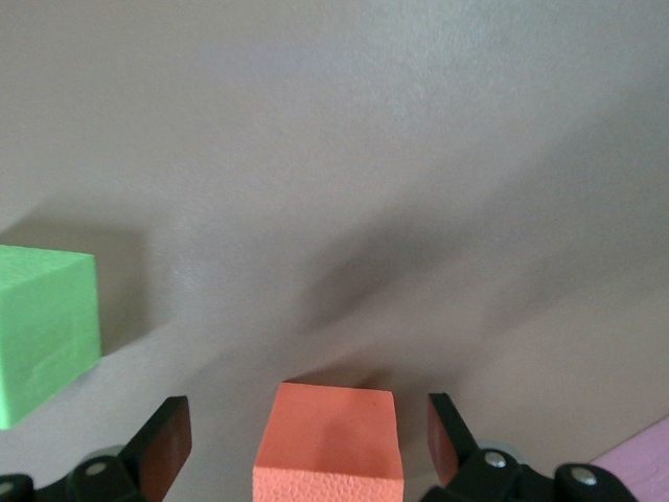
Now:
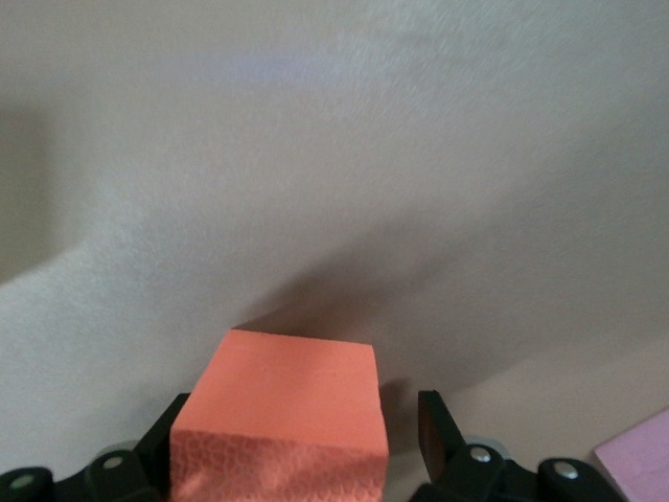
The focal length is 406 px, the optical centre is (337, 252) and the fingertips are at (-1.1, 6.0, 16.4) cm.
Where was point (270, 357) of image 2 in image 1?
[314, 406]
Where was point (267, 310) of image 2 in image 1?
[308, 363]
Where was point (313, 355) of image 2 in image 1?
[346, 402]
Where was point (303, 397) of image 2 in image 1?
[341, 436]
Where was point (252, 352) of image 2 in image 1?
[301, 402]
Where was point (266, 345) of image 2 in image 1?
[310, 395]
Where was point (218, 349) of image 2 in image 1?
[276, 401]
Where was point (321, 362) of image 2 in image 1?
[353, 409]
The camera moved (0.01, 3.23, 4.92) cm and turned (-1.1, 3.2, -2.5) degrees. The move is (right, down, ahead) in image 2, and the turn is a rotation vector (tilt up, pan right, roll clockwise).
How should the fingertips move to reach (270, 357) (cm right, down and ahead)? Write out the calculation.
In image 1: (314, 406)
Lens distortion: small
Without the rotation = (314, 406) rotated by (1.1, -3.2, 2.5) degrees = (285, 396)
Disparity in y = 396 − 357 = 39 px
Pixels from centre = 396 − 252 = 144 px
Depth = (focal length × move down − pixels from centre × move ahead) / disparity = (406 × 3.23 − 144 × 4.92) / 39 = (1311.38 − 708.48) / 39 = 602.9 / 39 = 15.5 cm
Right of the camera = (x − centre x) × depth / focal length = (270 − 337) × 15.5 / 406 = -2.6 cm
Down from the camera = (y − centre y) × depth / focal length = (357 − 252) × 15.5 / 406 = 4.0 cm
Offset = (right, down, depth) − fingertips = (-2.6, 4.0, 15.5) − (-1.1, 6.0, 16.4) = (-1.5, -2.0, -0.9) cm
Is that point where the fingertips would close? no
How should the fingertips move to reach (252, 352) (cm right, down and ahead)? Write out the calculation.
In image 1: (301, 402)
Lens distortion: small
Without the rotation = (301, 402) rotated by (1.1, -3.2, 2.5) degrees = (272, 392)
Disparity in y = 392 − 352 = 40 px
Pixels from centre = 392 − 252 = 140 px
Depth = (focal length × move down − pixels from centre × move ahead) / disparity = (406 × 3.23 − 140 × 4.92) / 40 = (1311.38 − 688.8) / 40 = 622.58 / 40 = 15.6 cm
Right of the camera = (x − centre x) × depth / focal length = (252 − 337) × 15.6 / 406 = -3.3 cm
Down from the camera = (y − centre y) × depth / focal length = (352 − 252) × 15.6 / 406 = 3.8 cm
Offset = (right, down, depth) − fingertips = (-3.3, 3.8, 15.6) − (-1.1, 6.0, 16.4) = (-2.2, -2.2, -0.8) cm
Is that point where the fingertips would close? no
